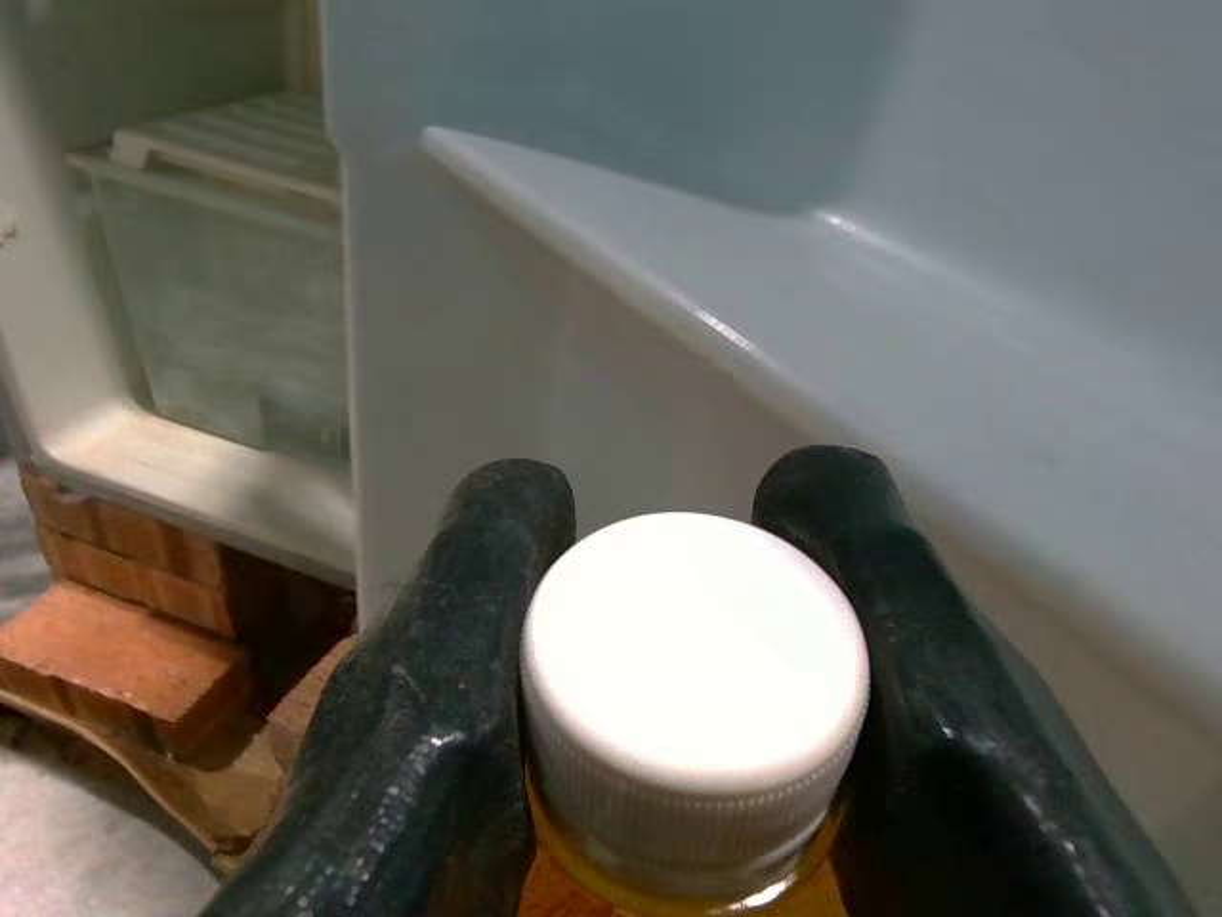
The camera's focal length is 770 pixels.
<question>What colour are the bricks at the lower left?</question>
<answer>Reddish-orange</answer>
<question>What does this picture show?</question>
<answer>A gripper is holding a white-capped container in front of an open, pale refrigerator.</answer>
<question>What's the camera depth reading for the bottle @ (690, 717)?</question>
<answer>57 millimetres</answer>
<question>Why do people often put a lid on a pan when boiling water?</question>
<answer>A lid traps heat, so the water boils sooner.</answer>
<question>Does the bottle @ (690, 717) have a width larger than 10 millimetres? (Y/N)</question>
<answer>Y</answer>
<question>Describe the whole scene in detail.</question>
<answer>Two dark, rubbery gripper fingers hold a container with a ribbed white cap and an amber-orange body. Behind it is the pale inside of what looks like an open fridge door, and on the left is the fridge's interior with a clear drawer. The fridge appears to be propped on reddish-orange bricks, with a piece of cardboard underneath.</answer>
